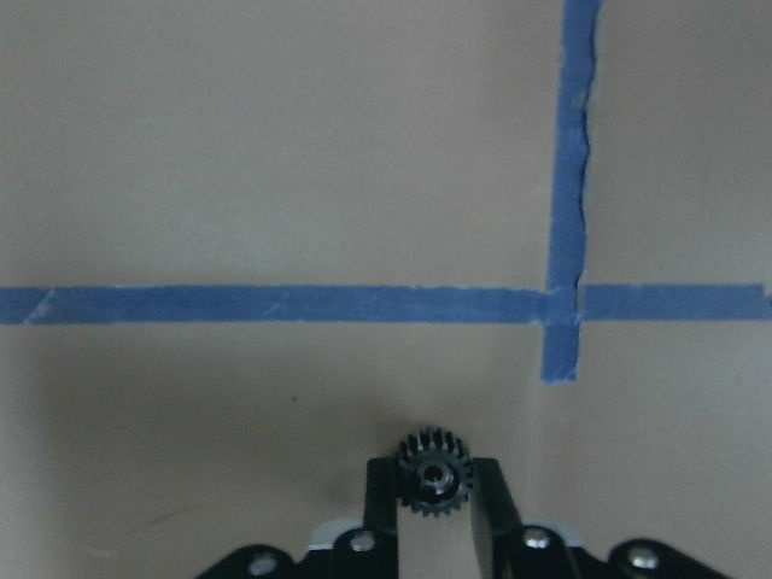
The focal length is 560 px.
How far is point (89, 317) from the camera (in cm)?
15.0
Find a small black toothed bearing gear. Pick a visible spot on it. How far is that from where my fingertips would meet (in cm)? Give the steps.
Where the fingertips would meet: at (432, 492), depth ≈ 16.0 cm
Small black toothed bearing gear: at (436, 473), depth ≈ 14.8 cm
Ahead = object depth - fingertip depth = 14.8 - 16.0 = -1.2 cm
Right of the fingertips ≈ 0.0 cm
Down from the fingertips ≈ -0.9 cm
Straight-line distance = √(ahead² + right² + down²) = √((-1.2)² + 0.0² + (-0.9)²) = 1.5 cm
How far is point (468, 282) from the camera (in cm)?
15.0
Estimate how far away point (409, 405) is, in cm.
15.6
